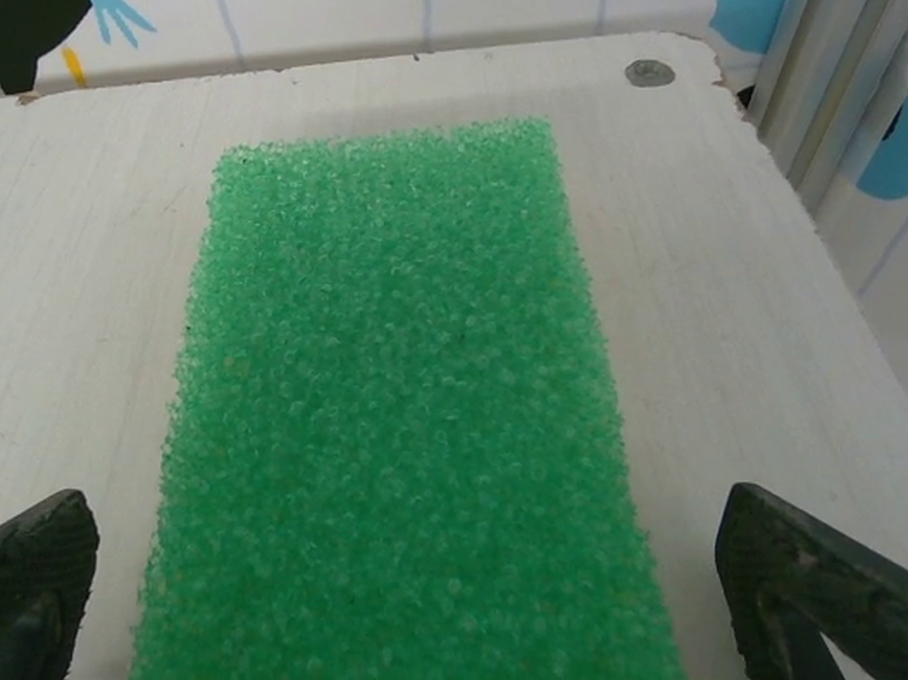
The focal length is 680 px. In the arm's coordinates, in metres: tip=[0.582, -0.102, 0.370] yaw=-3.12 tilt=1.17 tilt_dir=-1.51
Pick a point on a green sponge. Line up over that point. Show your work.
Green sponge: pixel (405, 412)
Where the gripper would land: (406, 522)
Gap right in the image ≈ 0.000 m
Gap up in the image ≈ 0.014 m
Image right, in the arm's axes = (cos(yaw), sin(yaw)) = (cos(-3.12), sin(-3.12)) = (-1.000, -0.022)
Image up, in the arm's axes = (-sin(yaw), cos(yaw)) = (0.022, -1.000)
Move = gap right · image right + gap up · image up = 0.000 · (-1.000, -0.022) + 0.014 · (0.022, -1.000) = (0.000, -0.014) m
New position = tip + move = (0.582, -0.102) + (0.000, -0.014) = (0.582, -0.116) m
Distance to move = √(0.000² + (-0.014)²) = 0.014 m
Already lined up (within 0.02 m)? 0.014 < 0.02, so yes
